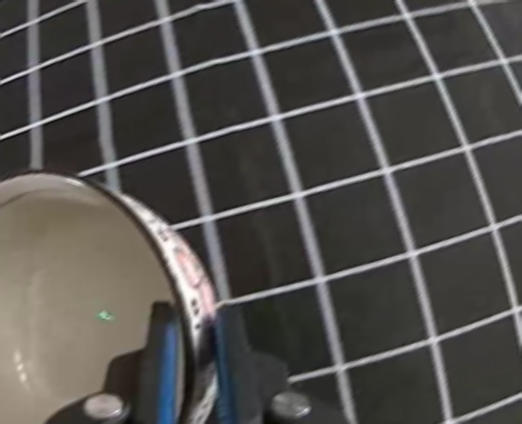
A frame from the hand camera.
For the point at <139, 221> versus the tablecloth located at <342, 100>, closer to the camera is the point at <139, 221>.
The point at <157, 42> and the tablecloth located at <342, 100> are 12.8 cm apart.
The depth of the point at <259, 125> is 26.7 cm.
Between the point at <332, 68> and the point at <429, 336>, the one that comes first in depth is the point at <429, 336>.
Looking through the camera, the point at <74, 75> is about 29.1 cm away.
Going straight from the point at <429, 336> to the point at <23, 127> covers 29.0 cm.
